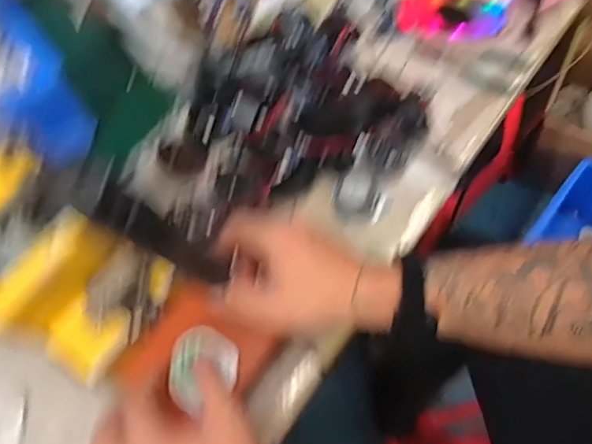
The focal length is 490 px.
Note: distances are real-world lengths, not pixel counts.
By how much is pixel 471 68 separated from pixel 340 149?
0.204 meters

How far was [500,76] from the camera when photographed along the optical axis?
0.562m

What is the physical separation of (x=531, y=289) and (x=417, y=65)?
36.6 centimetres

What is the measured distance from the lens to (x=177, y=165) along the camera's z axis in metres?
0.594

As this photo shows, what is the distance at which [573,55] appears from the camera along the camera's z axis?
100.9cm

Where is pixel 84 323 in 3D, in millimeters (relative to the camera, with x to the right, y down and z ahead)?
(-175, 84, 471)

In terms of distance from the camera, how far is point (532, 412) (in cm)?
54.6

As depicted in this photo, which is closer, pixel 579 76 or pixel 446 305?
pixel 446 305

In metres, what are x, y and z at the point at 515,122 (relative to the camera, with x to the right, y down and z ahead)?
(0.523, -0.236, 1.085)

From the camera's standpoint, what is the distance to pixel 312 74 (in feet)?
1.826

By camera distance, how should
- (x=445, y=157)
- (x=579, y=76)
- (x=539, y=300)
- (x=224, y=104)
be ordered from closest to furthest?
(x=539, y=300) < (x=445, y=157) < (x=224, y=104) < (x=579, y=76)

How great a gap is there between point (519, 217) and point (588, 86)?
0.433 m

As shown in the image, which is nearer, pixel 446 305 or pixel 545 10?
pixel 446 305

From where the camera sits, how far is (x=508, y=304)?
36.0cm

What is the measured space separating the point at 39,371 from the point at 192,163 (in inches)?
9.82

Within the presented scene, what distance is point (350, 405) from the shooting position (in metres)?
1.201

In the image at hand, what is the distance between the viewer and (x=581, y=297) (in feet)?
1.084

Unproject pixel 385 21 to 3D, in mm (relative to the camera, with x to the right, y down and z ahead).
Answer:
(117, -264, 612)

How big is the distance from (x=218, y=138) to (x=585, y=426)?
0.524 meters

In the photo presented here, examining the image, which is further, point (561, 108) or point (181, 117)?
point (561, 108)

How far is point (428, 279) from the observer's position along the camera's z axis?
37.7 centimetres

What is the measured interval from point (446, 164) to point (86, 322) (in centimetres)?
38.0

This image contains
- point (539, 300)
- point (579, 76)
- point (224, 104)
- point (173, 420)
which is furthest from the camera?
point (579, 76)
